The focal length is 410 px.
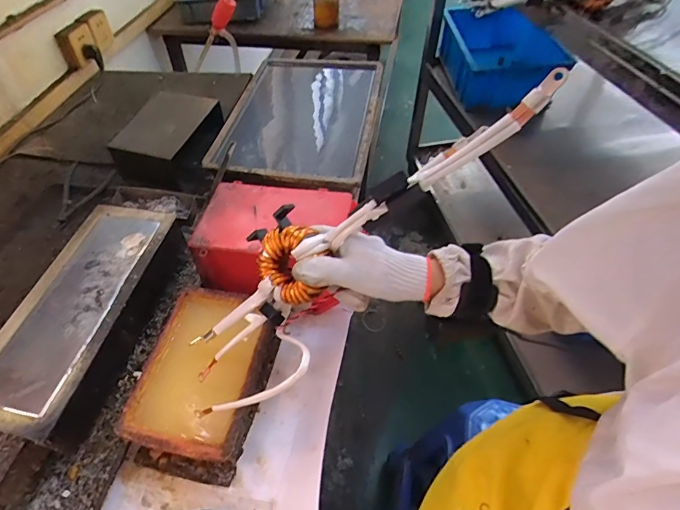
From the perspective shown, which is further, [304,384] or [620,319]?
[304,384]

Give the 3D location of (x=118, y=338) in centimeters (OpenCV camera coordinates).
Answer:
(-28.3, 10.7, 49.6)

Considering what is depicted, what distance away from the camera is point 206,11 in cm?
131.4

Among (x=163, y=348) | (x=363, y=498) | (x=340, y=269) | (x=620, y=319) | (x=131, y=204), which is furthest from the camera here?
(x=363, y=498)

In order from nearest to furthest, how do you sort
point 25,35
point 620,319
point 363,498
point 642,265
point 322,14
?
point 642,265, point 620,319, point 25,35, point 363,498, point 322,14

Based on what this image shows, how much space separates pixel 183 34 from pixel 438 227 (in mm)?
1244

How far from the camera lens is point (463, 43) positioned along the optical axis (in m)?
1.505

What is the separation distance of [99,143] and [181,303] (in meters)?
0.626

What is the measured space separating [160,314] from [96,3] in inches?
40.26

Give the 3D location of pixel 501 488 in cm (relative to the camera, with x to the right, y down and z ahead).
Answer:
(16.5, 24.2, 44.4)

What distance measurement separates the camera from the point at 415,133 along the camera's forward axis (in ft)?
6.558

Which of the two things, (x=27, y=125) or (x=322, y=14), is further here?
(x=322, y=14)

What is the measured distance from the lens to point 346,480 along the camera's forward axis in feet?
3.905

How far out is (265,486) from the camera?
45.0 centimetres

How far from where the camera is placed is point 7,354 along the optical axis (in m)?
0.451

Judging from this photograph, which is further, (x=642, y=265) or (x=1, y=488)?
(x=1, y=488)

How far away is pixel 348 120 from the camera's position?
119.8cm

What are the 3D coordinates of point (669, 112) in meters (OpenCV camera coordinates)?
(0.522, -0.229, 0.717)

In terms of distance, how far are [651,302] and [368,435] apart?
1.121 m

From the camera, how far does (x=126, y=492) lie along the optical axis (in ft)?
1.440

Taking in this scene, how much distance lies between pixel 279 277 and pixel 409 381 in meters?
1.067

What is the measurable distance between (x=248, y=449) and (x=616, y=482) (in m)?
0.357

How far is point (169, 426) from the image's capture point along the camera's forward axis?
0.431 metres
